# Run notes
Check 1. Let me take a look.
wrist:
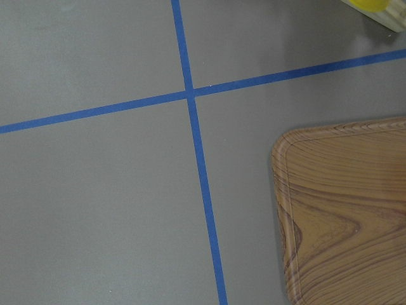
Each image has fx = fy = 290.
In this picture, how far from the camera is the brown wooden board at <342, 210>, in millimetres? 331 millimeters.
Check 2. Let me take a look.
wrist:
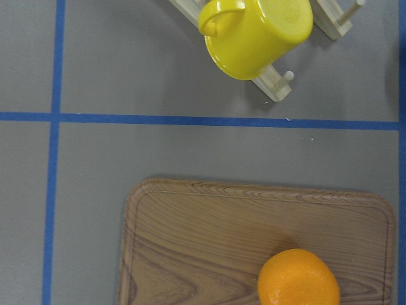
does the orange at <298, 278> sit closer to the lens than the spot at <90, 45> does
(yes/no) Yes.
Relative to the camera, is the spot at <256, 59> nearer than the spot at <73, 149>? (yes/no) Yes.
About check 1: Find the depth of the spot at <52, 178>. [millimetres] 391 millimeters.
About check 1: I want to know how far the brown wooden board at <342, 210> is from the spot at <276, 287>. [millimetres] 120 millimeters.
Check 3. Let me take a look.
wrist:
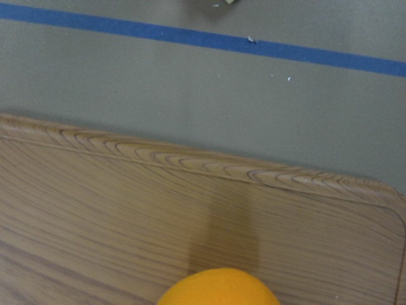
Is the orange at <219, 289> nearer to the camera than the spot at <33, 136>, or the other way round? The orange at <219, 289>.
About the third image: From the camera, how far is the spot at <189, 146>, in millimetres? 191 millimeters.
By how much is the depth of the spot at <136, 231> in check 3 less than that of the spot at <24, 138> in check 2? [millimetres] 157 millimeters.
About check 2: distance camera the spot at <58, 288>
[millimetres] 327 millimeters.
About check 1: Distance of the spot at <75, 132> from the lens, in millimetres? 387 millimeters.
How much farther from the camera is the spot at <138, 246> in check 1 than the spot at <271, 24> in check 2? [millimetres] 149 millimeters.
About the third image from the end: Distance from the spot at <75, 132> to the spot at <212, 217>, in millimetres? 210 millimeters.
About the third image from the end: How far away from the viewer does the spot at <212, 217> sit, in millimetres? 363 millimeters.
